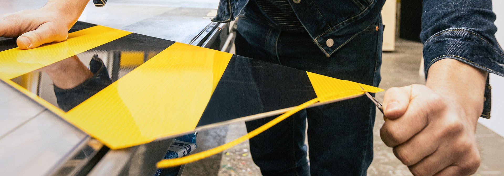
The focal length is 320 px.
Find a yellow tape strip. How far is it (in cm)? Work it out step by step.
Location: (322, 94)
Endpoints: (158, 166), (378, 88)
Span in the image = √((378 − 158)² + (166 − 88)²) = 233 px
True span ≈ 34.0 cm
Depth = focal length × true span ÷ span in the image = 320 × 34.0 ÷ 233 = 46.7 cm
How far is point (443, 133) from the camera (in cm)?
39.2
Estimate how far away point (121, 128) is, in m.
0.353
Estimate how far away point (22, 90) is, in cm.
41.6
